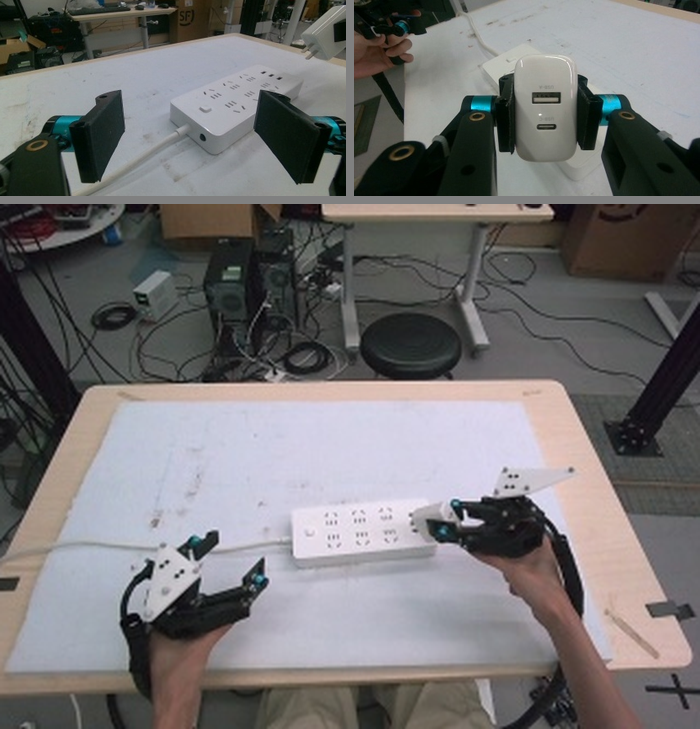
1. Depth estimate for the surface at <246, 78>, please. (Unit: cm)
29.4 cm.
2. Which has more distance from the camera: the strip @ <236, 106> or the surface at <201, 163>?
The strip @ <236, 106>.
3. Work out how far the surface at <248, 84> is from the camera's viewpoint. (Unit: cm)
27.8 cm.
4. Need depth of the surface at <163, 140> from the camera. (Unit: cm)
19.9 cm.
5. What's the depth of the surface at <109, 146> in this frame? (Unit: cm)
8.3 cm.
6. What's the range from the camera to the surface at <76, 9>? (Unit: cm)
137.2 cm.
7. Find the distance between the surface at <85, 20> and the camera. (Unit: cm)
122.0 cm.
8. Say how far the strip @ <236, 106> is from the surface at <246, 78>. (Unit: cm)
8.6 cm.
